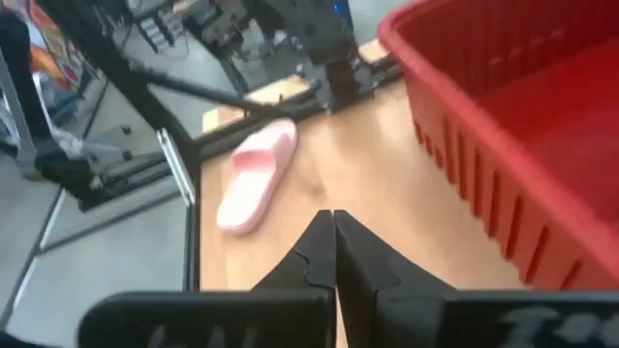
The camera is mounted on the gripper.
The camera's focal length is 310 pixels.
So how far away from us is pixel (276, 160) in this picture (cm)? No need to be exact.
About 56 cm
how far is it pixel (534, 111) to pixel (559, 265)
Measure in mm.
About 315 mm
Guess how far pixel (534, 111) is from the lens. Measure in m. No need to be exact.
About 0.47 m
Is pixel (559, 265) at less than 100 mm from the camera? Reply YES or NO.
NO
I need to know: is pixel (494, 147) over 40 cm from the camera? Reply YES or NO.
NO
